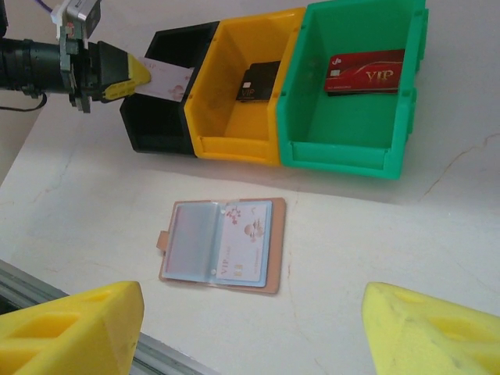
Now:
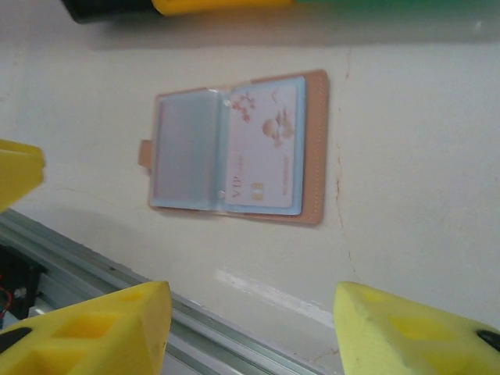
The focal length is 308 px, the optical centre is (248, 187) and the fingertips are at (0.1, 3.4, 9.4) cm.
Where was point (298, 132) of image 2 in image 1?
[266, 234]
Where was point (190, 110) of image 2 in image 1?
[198, 214]
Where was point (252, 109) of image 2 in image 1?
[239, 217]
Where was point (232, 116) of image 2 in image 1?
[225, 220]
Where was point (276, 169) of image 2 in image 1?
[251, 256]
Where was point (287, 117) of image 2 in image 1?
[260, 224]
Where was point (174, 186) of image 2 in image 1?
[181, 264]
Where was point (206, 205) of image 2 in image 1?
[202, 278]
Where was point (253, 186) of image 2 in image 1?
[235, 266]
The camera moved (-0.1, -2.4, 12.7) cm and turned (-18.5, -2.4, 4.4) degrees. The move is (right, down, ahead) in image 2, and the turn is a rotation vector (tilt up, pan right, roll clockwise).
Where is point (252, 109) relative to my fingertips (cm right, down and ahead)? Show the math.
In image 1: (239, 217)
Lens distortion: small
Without the rotation = (239, 217) rotated by (18.5, 2.4, -4.4) degrees = (250, 116)
Parallax in y = 116 − 109 = 7 px, too small to triangulate
Depth by eye ≈ 23.0 cm
Right of the camera = (x − centre x) × depth / focal length = (252 − 248) × 23.0 / 308 = 0.3 cm
Down from the camera = (y − centre y) × depth / focal length = (109 − 187) × 23.0 / 308 = -5.8 cm
Offset = (right, down, depth) − fingertips = (0.3, -5.8, 23.0) − (0.1, 3.4, 9.4) = (0.2, -9.2, 13.6) cm
Would the fingertips close on that exact spot? no
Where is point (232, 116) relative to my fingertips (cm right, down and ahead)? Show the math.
In image 1: (225, 220)
Lens distortion: small
Without the rotation = (225, 220) rotated by (18.5, 2.4, -4.4) degrees = (237, 121)
Parallax in x = 237 − 232 = 5 px, too small to triangulate
Depth by eye ≈ 23.7 cm
Right of the camera = (x − centre x) × depth / focal length = (232 − 248) × 23.7 / 308 = -1.2 cm
Down from the camera = (y − centre y) × depth / focal length = (116 − 187) × 23.7 / 308 = -5.5 cm
Offset = (right, down, depth) − fingertips = (-1.2, -5.5, 23.7) − (0.1, 3.4, 9.4) = (-1.3, -8.9, 14.3) cm
Would the fingertips close on that exact spot? no
